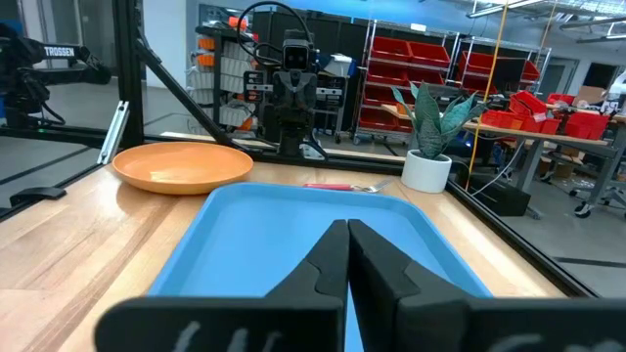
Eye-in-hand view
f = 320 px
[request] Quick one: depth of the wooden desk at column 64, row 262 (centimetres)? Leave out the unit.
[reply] 33.0
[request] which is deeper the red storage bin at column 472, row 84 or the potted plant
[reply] red storage bin
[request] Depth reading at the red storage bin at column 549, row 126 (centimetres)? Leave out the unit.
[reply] 235.6
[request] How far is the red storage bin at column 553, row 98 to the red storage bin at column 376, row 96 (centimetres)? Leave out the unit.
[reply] 177.9
